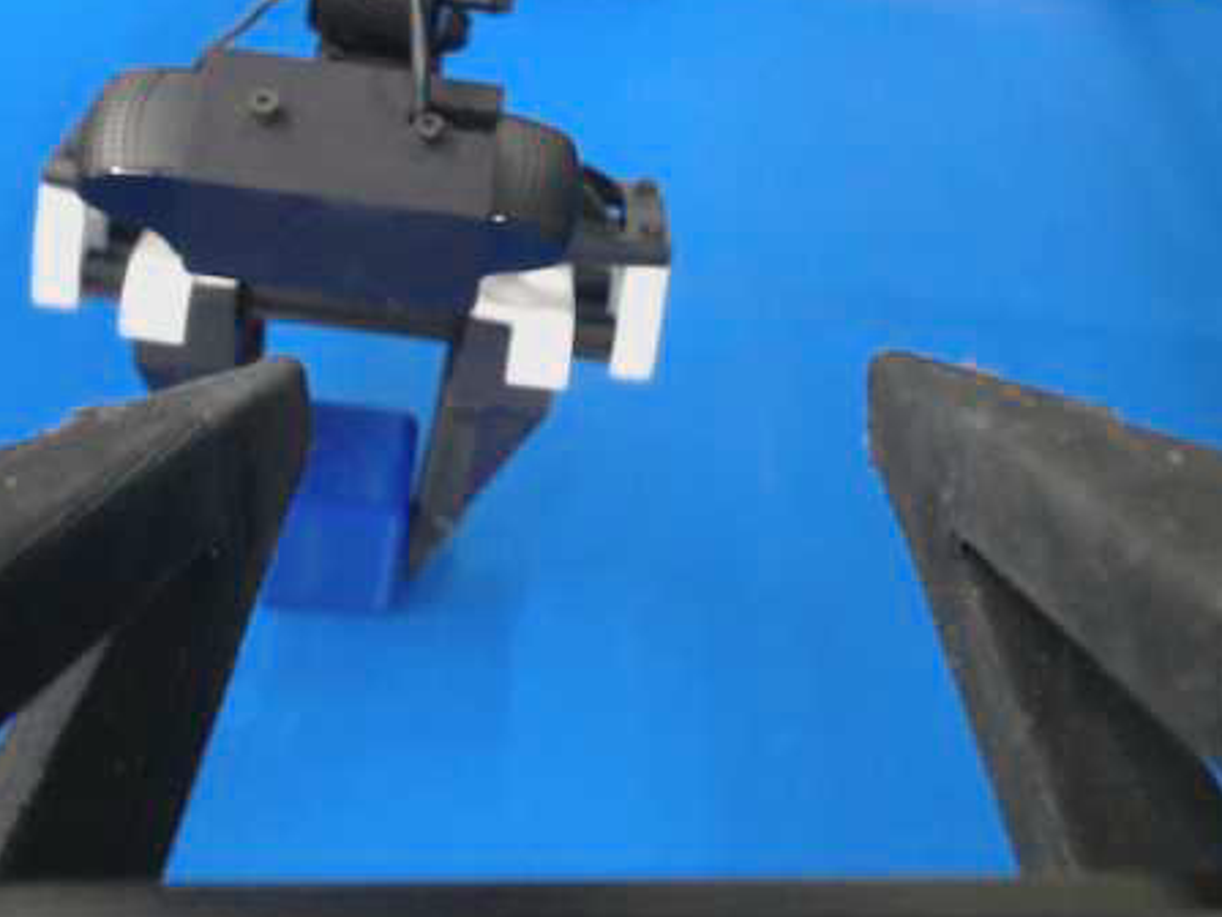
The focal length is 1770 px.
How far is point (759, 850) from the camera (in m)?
0.436
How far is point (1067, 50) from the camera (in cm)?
72.7
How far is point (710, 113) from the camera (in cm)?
66.0
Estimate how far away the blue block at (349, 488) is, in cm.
43.8
